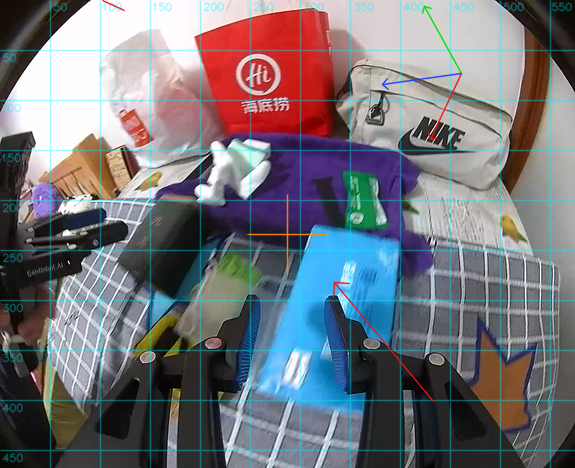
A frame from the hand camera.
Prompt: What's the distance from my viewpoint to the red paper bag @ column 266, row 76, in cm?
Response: Looks like 30.4 cm.

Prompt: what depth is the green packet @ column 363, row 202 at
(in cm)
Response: Its depth is about 28.8 cm.

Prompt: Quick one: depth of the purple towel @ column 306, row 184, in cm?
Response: Roughly 33.3 cm from the viewpoint.

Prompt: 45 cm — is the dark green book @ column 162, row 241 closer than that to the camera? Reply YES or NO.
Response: YES

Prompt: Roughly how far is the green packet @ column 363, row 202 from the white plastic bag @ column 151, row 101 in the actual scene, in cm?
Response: About 42.5 cm apart.

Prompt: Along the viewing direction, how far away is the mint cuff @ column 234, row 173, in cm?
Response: It's about 31.1 cm away.

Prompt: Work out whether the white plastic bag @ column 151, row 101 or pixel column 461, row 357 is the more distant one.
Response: The white plastic bag @ column 151, row 101, by depth.

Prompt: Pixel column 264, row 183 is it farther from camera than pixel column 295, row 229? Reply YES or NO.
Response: YES

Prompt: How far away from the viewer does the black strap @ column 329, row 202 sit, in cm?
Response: Roughly 30.4 cm from the viewpoint.

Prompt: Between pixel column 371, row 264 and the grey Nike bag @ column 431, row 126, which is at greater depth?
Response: That's the grey Nike bag @ column 431, row 126.

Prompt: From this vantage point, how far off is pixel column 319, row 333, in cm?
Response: Its depth is about 15.2 cm.

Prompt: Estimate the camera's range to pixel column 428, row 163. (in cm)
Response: About 30.9 cm.

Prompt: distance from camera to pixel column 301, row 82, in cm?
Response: Approximately 30.5 cm.

